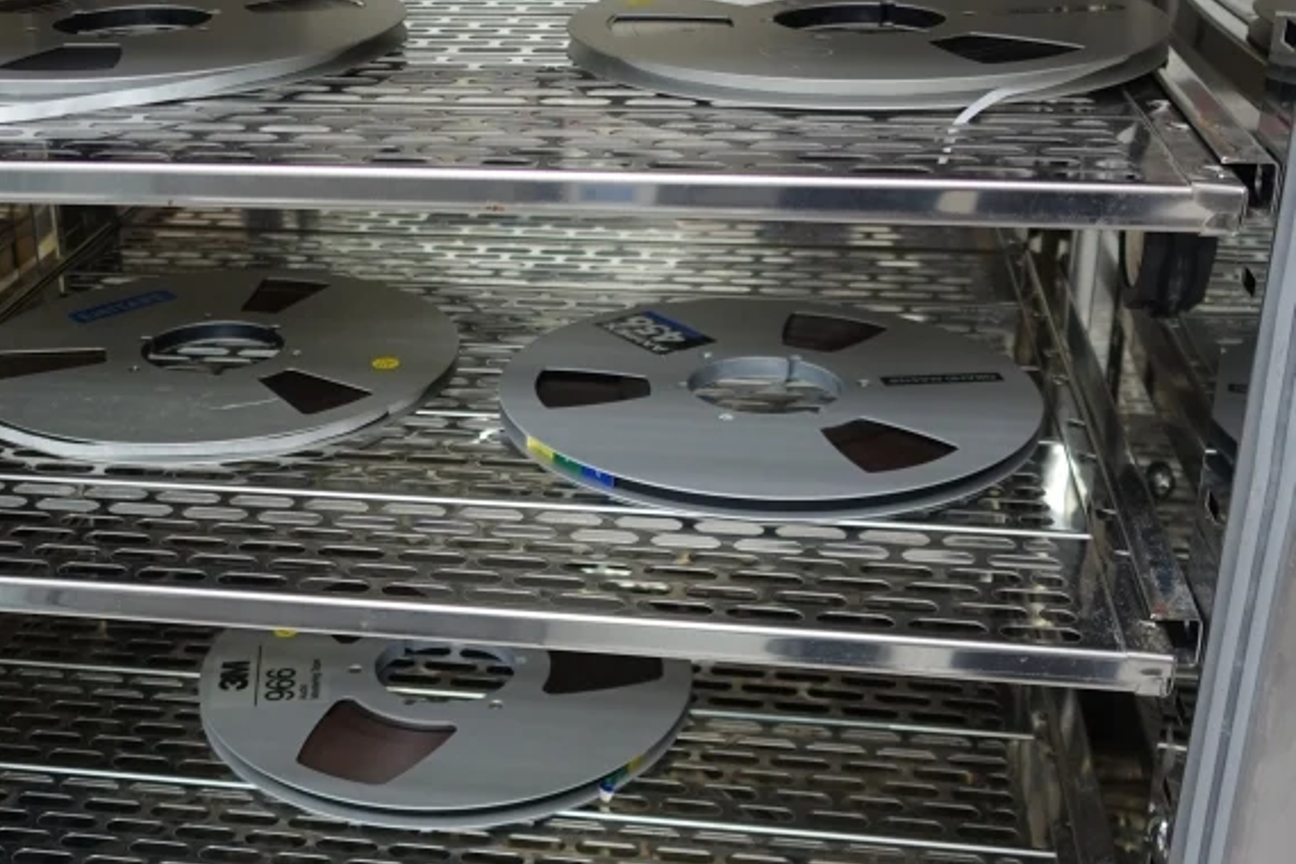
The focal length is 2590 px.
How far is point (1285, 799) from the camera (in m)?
0.976
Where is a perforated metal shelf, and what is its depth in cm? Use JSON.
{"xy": [480, 499], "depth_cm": 119.0}
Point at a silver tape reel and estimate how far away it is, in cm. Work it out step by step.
Position in the image: (869, 39)
Endpoints: (569, 39), (1165, 35)
Size in the image = √((1165 - 569)² + (39 - 35)²) = 596 px
True size ≈ 27.0 cm
Distance from the camera = focal length × true size / size in the image = 2590 × 27.0 / 596 = 117.3 cm
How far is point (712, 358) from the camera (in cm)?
127.7
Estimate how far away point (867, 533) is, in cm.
116.2
